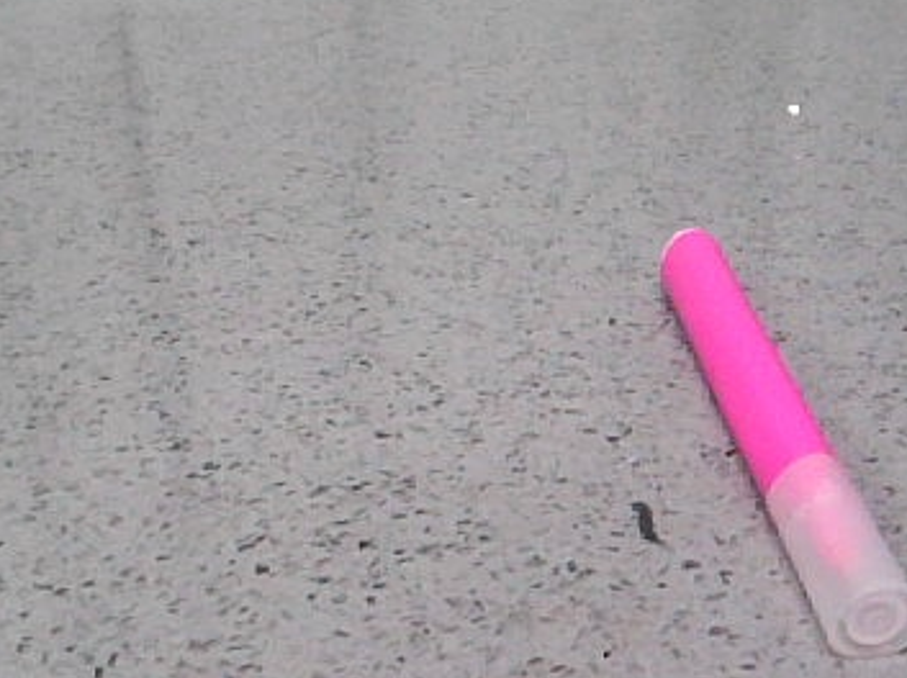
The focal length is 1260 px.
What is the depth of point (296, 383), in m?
0.26
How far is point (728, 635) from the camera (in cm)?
20.3
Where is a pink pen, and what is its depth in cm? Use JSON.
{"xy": [844, 566], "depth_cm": 20.8}
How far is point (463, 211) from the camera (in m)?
0.34
